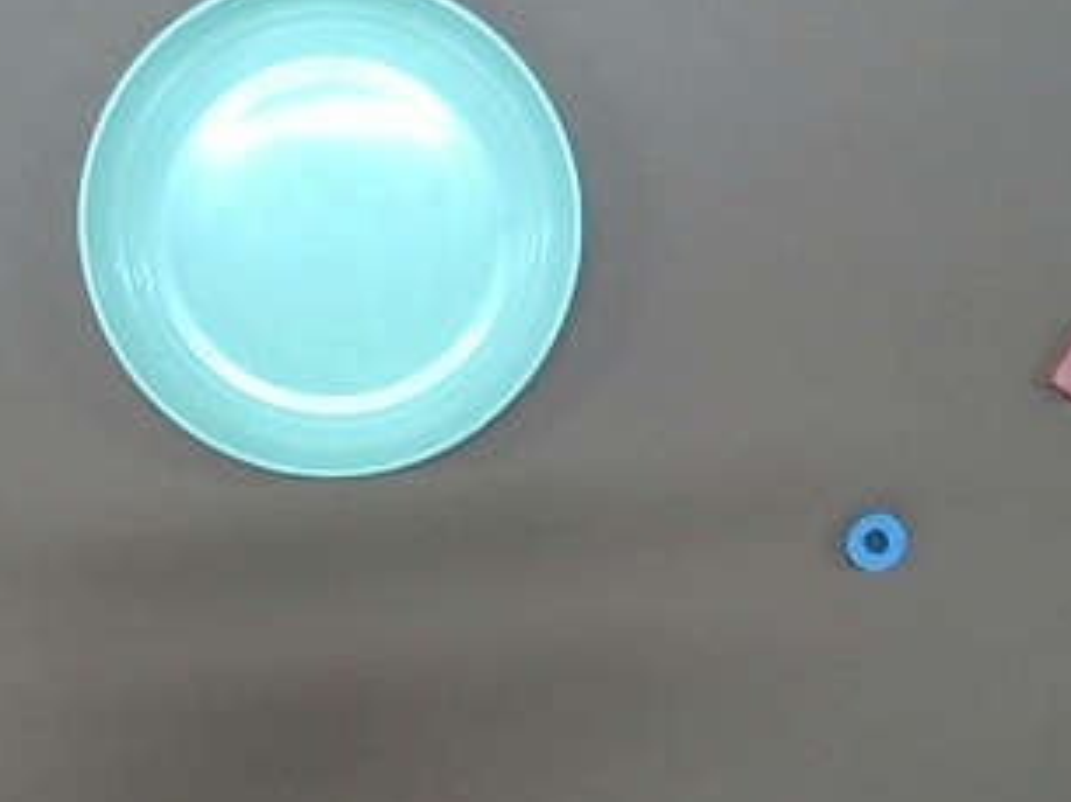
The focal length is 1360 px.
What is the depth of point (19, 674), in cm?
58.3
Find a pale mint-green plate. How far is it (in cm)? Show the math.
Position in the image: (330, 201)
Opposite edges: (82, 222), (579, 222)
Apparent size = 579 − 82 = 497 px
True size ≈ 19.4 cm
Distance from the camera = focal length × true size ÷ apparent size = 1360 × 19.4 ÷ 497 = 53.1 cm
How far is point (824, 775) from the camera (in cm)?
59.2
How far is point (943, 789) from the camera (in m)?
0.593
